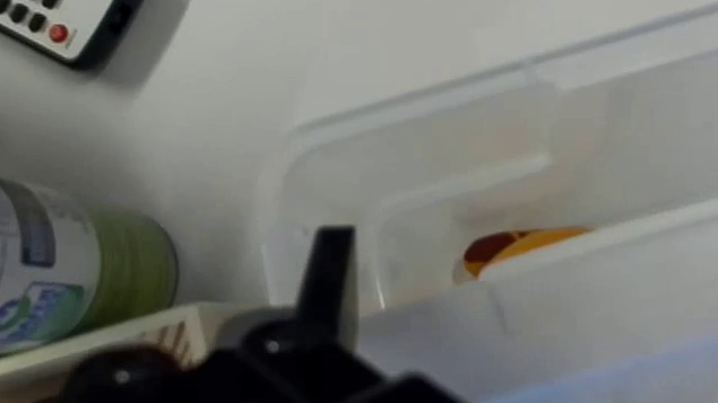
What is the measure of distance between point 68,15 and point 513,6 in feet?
0.54

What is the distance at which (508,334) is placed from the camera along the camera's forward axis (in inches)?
6.58

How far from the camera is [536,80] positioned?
17.5 cm

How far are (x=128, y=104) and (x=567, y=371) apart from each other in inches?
8.69

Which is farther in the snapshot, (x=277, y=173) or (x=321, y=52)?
(x=321, y=52)

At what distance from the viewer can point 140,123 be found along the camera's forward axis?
1.069 feet

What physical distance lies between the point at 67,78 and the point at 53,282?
12.9cm

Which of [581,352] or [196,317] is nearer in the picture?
[581,352]

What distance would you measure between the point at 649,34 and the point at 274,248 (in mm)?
93

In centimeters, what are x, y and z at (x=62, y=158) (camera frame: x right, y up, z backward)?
(-11.5, 1.7, -33.1)

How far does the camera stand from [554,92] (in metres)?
0.18

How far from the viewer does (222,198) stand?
1.027 feet

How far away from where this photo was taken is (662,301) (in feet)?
0.53

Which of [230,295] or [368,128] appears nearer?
[368,128]

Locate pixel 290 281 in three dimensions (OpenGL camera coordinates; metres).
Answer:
(-0.015, -0.018, -0.187)

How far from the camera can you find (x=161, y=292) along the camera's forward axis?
294 mm

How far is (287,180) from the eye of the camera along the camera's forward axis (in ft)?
0.61

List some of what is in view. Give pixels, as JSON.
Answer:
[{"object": "orange toy", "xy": [533, 244]}]
